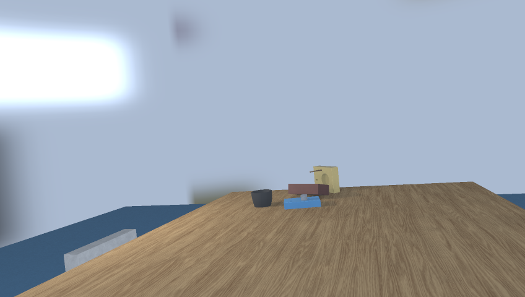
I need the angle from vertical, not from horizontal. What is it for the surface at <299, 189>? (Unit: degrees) 13
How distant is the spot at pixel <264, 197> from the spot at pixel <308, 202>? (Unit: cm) 14.0
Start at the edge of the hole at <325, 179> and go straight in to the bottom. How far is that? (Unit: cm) 1.4
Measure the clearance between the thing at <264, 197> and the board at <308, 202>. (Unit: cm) 4.0
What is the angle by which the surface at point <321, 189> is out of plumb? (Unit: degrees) 0
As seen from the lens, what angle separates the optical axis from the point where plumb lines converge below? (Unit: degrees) 88
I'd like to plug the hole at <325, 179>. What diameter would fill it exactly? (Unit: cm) 4.5
